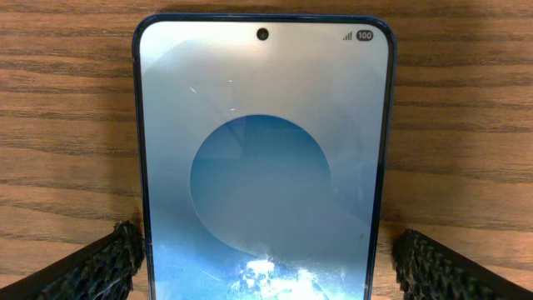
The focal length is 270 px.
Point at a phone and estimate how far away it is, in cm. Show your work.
Position in the image: (263, 87)
Opposite edges: (140, 157), (384, 157)
Apparent size = 384 - 140 = 244 px
Actual size ≈ 7.6 cm
Depth = focal length * actual size / apparent size = 270 * 7.6 / 244 = 8.4 cm
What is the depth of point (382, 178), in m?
0.086
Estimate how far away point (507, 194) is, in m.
0.091
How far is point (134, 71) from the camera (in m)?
0.080
